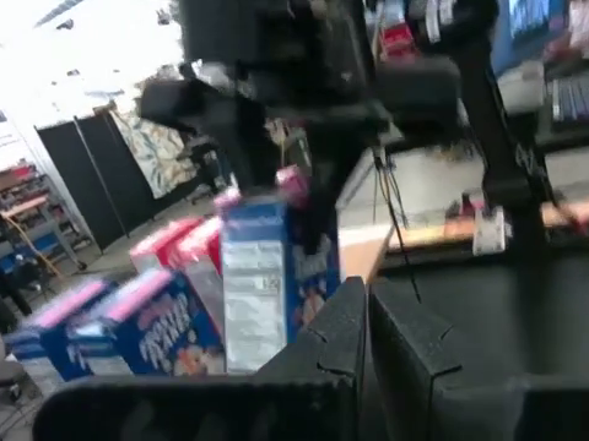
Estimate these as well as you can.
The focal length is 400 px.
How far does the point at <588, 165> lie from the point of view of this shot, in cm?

239 cm

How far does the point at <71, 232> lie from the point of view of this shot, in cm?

488 cm

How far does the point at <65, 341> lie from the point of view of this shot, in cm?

30 cm

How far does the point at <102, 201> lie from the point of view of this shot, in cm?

496 cm

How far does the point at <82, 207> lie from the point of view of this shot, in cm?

482 cm

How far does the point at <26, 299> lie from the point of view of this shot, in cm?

354 cm

